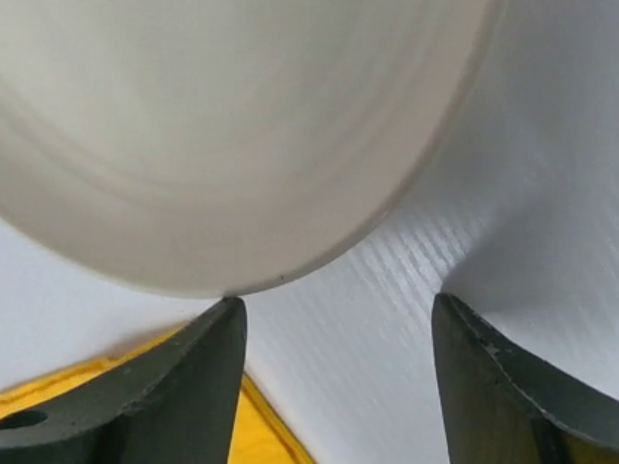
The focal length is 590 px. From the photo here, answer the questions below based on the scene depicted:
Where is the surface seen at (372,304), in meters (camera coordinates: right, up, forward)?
(0.018, -0.020, 0.164)

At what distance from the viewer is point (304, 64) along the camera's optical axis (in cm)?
13.3

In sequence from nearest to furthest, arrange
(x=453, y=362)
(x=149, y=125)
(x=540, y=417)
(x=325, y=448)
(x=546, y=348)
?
(x=540, y=417) < (x=453, y=362) < (x=546, y=348) < (x=149, y=125) < (x=325, y=448)

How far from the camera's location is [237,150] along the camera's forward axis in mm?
154

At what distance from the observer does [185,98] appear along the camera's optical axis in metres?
0.15

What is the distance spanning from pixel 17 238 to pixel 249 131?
0.14 m

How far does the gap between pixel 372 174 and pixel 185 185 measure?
0.06 m

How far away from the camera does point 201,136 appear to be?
15.7 centimetres

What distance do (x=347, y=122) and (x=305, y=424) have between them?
0.12 meters

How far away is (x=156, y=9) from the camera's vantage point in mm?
147

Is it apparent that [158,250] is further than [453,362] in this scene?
Yes

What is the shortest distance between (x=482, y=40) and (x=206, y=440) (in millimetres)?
91

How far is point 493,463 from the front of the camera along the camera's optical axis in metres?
0.09

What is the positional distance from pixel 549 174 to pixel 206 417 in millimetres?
86

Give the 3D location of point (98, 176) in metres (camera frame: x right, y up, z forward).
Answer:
(-0.064, 0.017, 0.181)

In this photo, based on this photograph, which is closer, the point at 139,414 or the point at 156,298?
the point at 139,414

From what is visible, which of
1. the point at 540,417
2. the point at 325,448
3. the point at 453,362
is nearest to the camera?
the point at 540,417

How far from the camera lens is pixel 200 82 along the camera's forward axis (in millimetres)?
150

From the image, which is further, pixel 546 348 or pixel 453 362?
pixel 546 348

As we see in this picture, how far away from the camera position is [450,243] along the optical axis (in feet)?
0.47

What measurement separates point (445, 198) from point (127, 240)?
96mm

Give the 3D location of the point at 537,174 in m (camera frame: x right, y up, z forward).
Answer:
(0.050, 0.013, 0.124)

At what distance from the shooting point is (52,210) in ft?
0.61
